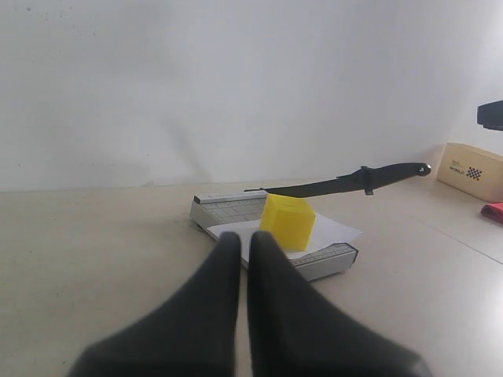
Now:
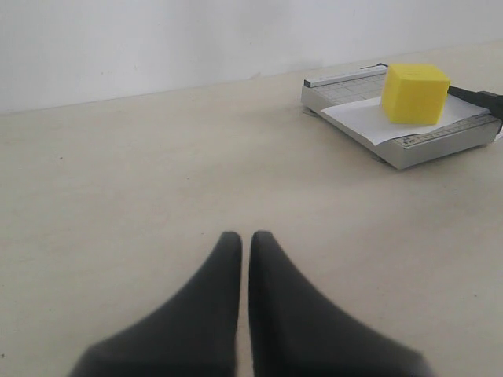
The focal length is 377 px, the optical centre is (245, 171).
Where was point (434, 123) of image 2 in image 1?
[303, 250]
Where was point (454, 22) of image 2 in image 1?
[321, 159]
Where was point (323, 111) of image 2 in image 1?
[210, 229]
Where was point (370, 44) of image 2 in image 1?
[255, 168]
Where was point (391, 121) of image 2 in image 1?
hidden
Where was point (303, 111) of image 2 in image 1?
[191, 226]
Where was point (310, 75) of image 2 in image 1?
[200, 191]
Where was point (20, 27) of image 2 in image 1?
out of view
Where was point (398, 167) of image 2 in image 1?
hidden
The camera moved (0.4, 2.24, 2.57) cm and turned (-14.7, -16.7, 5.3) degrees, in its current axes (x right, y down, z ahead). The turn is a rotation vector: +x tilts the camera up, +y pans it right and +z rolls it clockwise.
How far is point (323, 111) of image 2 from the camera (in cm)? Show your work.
Same point in image 1: (210, 229)
Lens distortion: small
With the camera's turn undone = (210, 229) rotated by (14.7, 16.7, -5.3) degrees = (322, 129)
Parallax in y = 129 - 111 = 18 px
Pixels from centre = 129 - 171 = -42 px
Depth = (focal length × move down - pixels from centre × move ahead) / parallax = (377 × 2.24 - (-42) × 2.57) / 18 = (844.48 - (-107.94)) / 18 = 952.42 / 18 = 52.9 cm
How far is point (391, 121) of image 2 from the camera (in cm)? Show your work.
Same point in image 1: hidden, so can't triangulate
Estimated depth ≈ 50.4 cm
